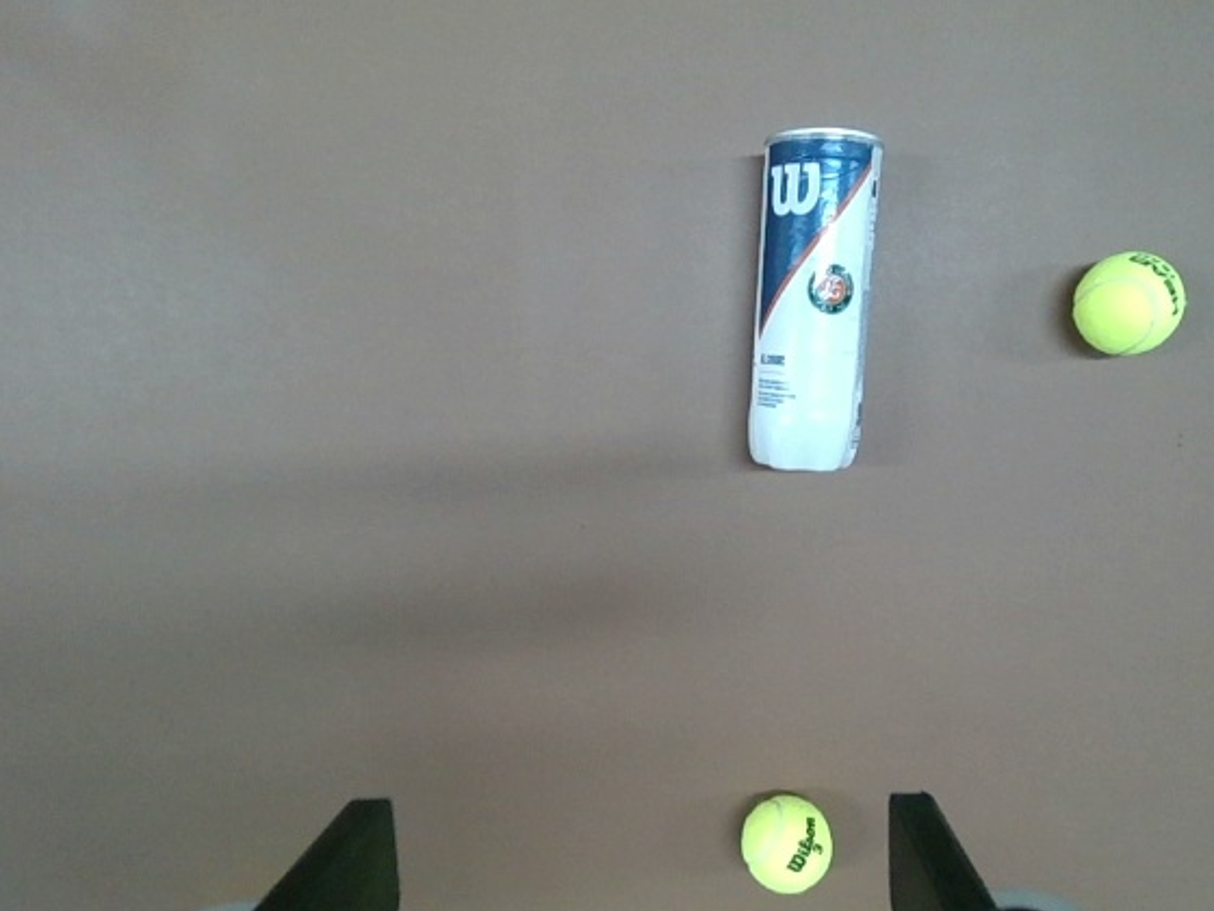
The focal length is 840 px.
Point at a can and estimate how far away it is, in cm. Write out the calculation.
Pixel: (820, 178)
Edges: (804, 468), (824, 128)
Size in the image = sqrt((824 - 804)^2 + (468 - 128)^2) = 341 px
True size: about 20.8 cm
Distance = focal length * true size / size in the image = 840 * 20.8 / 341 = 51.2 cm
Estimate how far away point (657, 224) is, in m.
0.586
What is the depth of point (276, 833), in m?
0.677
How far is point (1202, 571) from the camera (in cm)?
62.5
